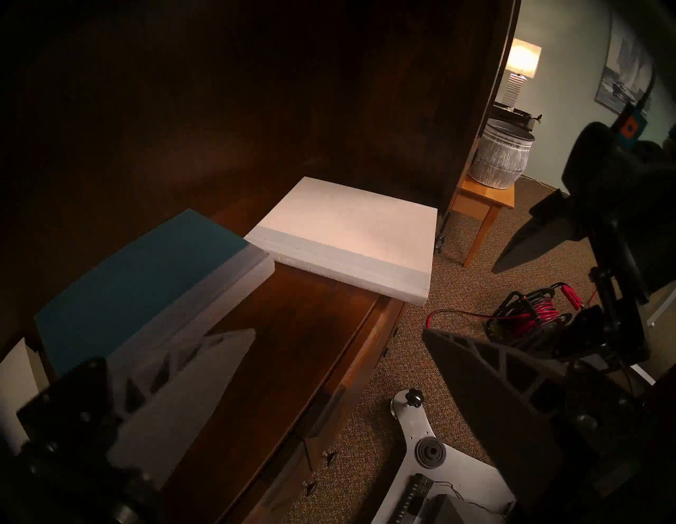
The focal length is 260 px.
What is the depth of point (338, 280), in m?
0.314
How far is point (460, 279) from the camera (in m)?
1.384
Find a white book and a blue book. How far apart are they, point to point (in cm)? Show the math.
White book: pixel (365, 239), depth: about 34.6 cm
Blue book: pixel (170, 284), depth: about 25.3 cm
Offset across the image: about 22.0 cm
Depth offset = 34.6 - 25.3 = 9.3 cm
Distance = sqrt(offset across the image^2 + depth offset^2) = sqrt(22.0^2 + 9.3^2) = 23.9 cm
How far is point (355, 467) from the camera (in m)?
0.768
